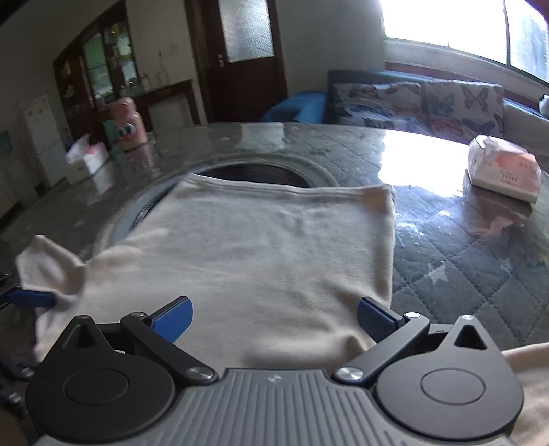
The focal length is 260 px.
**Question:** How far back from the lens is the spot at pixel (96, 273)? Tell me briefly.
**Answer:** 8.3 inches from the camera.

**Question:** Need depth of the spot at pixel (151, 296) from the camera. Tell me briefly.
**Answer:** I'd say 7.7 inches.

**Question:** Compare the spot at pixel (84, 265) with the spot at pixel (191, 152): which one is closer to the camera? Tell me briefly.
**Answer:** The spot at pixel (84, 265) is nearer.

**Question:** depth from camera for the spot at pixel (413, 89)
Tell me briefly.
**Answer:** It's about 50.0 inches away.

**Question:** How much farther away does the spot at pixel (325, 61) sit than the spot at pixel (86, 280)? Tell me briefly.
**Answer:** The spot at pixel (325, 61) is 52.9 inches farther back.

